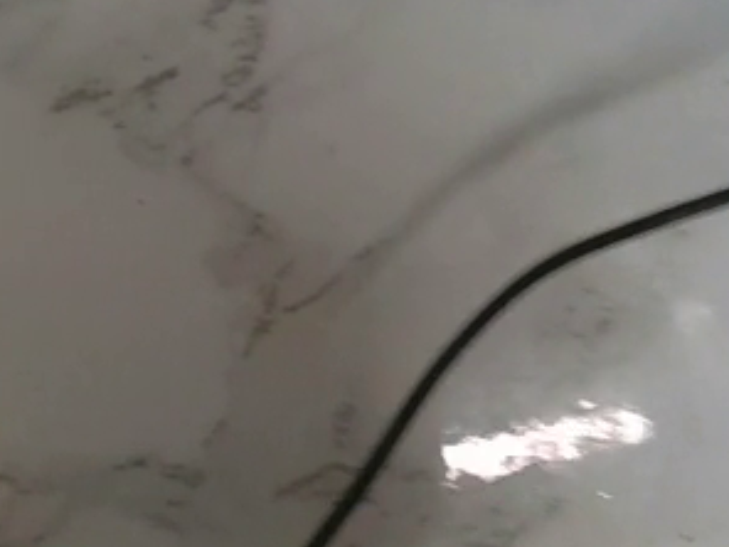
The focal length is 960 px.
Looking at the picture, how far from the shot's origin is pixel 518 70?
106 mm

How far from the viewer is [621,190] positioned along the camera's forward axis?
113 mm

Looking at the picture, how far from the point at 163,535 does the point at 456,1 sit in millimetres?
65

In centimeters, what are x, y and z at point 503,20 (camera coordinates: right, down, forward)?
(1.4, -2.6, 10.5)

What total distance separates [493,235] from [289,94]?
0.03 metres

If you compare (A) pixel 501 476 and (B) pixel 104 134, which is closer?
(B) pixel 104 134

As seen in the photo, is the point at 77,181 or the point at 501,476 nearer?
the point at 77,181

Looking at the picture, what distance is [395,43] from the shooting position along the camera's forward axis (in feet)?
0.33

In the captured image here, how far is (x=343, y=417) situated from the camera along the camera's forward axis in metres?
0.11

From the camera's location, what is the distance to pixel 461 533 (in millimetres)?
115

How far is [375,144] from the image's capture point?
0.337 feet

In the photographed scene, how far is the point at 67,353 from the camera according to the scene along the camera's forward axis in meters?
0.10

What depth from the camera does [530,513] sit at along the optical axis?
117mm

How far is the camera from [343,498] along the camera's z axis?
0.11m

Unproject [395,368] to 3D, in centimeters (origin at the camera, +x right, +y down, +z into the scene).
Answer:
(0.3, 1.1, 10.8)

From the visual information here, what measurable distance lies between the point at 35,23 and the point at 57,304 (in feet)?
0.09

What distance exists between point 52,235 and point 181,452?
1.07 inches

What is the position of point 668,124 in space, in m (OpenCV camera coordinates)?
(0.034, -0.016, 0.113)

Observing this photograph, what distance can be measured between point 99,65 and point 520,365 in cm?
5.7
